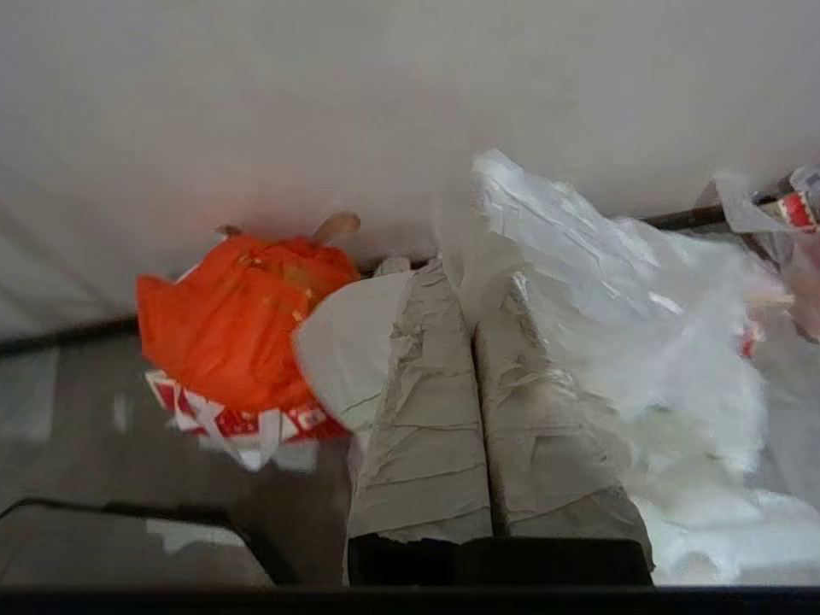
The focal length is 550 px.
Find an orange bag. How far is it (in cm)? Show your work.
Position in the image: (219, 319)
Opposite edges: (204, 396), (261, 241)
Size in pixels = √((261 − 204)² + (396 − 241)²) = 165 px
Actual size ≈ 17.8 cm
Depth = focal length × actual size ÷ size in pixels = 550 × 17.8 ÷ 165 = 59.3 cm
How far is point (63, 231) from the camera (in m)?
0.61
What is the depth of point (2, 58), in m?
0.40
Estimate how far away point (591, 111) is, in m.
0.58
